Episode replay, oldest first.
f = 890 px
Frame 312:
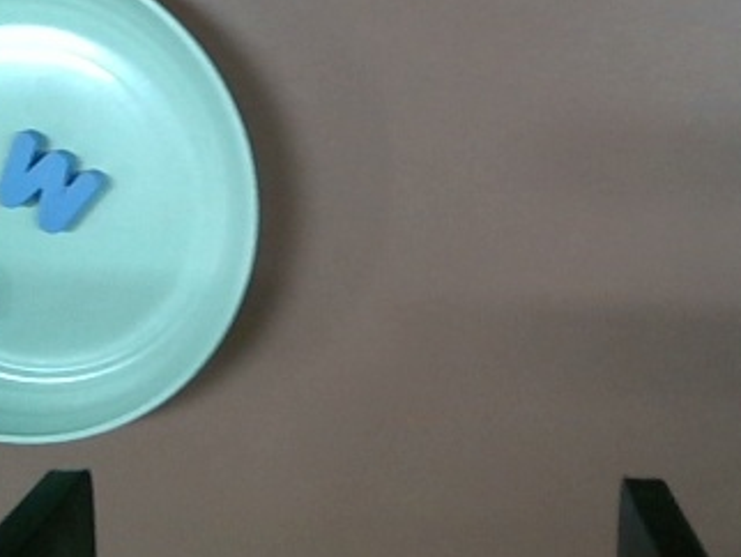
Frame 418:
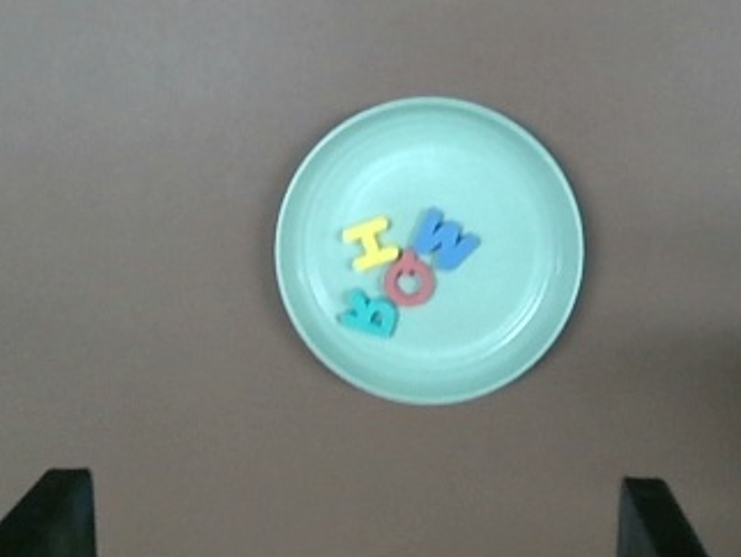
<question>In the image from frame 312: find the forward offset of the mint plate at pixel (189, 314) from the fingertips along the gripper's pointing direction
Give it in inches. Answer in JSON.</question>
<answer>{"result_in": 7.9}</answer>
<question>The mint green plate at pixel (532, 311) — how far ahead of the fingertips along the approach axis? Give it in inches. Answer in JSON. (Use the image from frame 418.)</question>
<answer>{"result_in": 16.6}</answer>
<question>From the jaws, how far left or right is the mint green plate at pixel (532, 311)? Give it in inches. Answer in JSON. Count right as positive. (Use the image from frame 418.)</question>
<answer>{"right_in": 3.5}</answer>
